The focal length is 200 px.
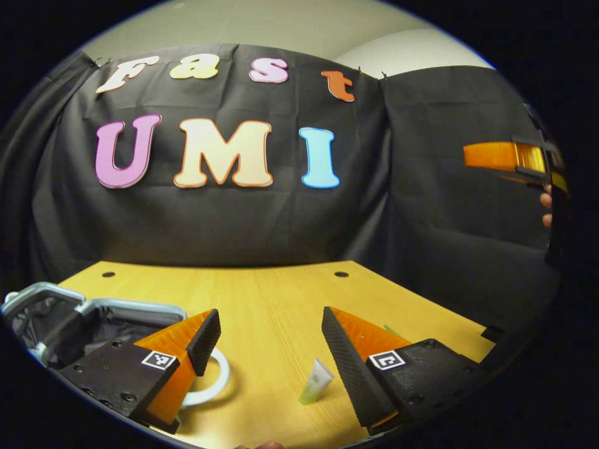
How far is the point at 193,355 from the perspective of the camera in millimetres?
72

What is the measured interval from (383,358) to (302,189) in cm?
71.0

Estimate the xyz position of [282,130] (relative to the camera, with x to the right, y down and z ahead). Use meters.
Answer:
(-0.053, -0.413, 0.693)

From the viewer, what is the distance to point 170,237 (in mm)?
600

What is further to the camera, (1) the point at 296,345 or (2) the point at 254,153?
(2) the point at 254,153

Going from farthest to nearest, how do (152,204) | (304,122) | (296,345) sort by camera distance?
1. (304,122)
2. (152,204)
3. (296,345)

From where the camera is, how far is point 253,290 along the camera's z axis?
514 millimetres

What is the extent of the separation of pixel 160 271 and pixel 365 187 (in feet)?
2.964

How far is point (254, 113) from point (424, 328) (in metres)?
0.929

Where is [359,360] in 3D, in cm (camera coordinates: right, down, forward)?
(3.1, 7.2, 7.1)

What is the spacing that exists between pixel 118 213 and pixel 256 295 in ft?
1.963

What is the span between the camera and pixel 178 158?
1.823ft

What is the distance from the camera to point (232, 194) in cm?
65.1

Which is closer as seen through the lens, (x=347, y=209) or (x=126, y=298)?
(x=126, y=298)

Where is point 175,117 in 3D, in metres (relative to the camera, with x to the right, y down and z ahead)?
(-0.430, -0.449, 0.517)

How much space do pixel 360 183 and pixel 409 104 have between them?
0.700 metres

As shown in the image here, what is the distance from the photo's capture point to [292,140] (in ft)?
2.315

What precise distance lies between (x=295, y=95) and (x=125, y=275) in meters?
1.020

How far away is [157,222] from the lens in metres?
0.571

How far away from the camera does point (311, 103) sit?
0.717m

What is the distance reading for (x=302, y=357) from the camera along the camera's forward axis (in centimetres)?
26.1

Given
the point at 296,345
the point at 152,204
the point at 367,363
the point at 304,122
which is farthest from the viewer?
the point at 304,122

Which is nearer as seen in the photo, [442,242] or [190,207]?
[190,207]
